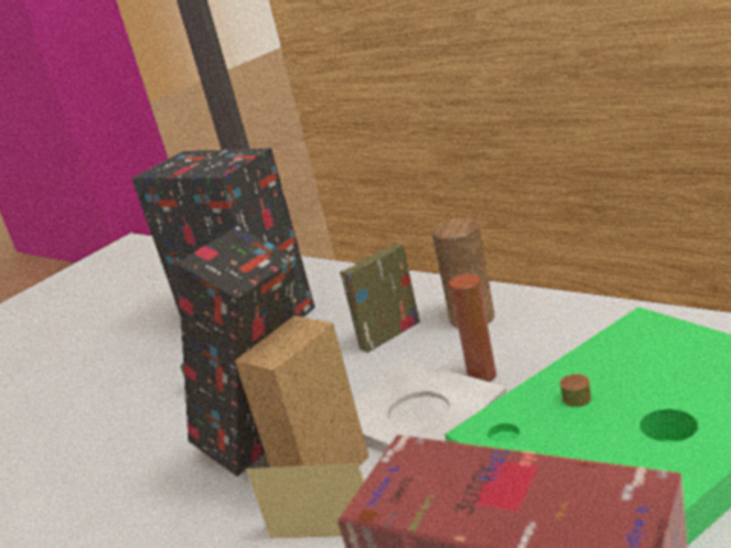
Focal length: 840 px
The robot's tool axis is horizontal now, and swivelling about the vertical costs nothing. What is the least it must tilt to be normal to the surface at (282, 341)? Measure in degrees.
~90°
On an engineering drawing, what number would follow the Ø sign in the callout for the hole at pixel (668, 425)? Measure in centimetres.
~2.9 centimetres
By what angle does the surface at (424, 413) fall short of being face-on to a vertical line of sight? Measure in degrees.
~0°
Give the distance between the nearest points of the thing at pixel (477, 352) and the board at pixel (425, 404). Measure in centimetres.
~0.4 centimetres
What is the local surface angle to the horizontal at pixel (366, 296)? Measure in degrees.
~90°
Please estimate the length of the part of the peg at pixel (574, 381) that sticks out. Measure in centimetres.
~1.2 centimetres
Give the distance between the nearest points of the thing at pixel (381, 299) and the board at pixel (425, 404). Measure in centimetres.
~4.3 centimetres
